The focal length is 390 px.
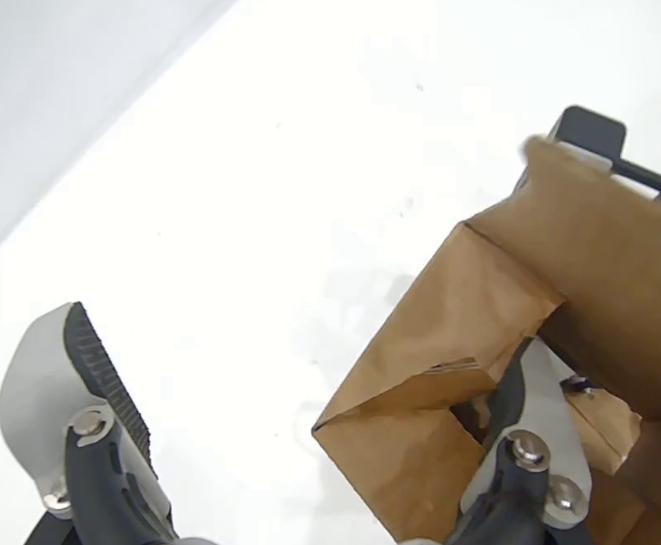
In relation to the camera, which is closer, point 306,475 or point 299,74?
point 306,475

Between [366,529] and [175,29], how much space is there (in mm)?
1539

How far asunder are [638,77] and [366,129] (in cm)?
30.2

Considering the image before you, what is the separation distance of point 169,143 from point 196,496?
0.374 m

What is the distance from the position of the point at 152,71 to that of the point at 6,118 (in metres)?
0.539

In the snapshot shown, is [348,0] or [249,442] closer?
[249,442]

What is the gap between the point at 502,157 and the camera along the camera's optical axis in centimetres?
43.5

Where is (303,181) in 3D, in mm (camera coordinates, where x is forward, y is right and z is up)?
(434, -29, 97)

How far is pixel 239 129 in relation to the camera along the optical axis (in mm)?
444

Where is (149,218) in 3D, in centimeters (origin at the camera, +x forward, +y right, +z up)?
(42.1, -19.6, 5.9)

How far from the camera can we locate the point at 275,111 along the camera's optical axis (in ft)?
1.478

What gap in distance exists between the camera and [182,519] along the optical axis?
347 millimetres

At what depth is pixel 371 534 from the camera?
345 mm

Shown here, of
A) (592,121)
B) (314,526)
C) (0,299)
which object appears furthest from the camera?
(0,299)

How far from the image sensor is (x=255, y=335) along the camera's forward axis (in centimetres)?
39.6

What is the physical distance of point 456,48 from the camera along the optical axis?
463mm

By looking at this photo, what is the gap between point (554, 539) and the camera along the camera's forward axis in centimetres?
7.6

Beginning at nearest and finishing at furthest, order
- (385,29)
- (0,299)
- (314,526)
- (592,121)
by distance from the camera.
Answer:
(592,121)
(314,526)
(0,299)
(385,29)

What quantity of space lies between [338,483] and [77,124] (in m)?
1.425

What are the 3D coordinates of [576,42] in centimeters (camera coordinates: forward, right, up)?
(46.1, 27.1, 25.3)

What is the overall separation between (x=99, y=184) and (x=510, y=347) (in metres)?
0.454

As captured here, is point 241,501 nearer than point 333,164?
Yes

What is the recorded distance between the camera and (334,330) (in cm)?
39.8
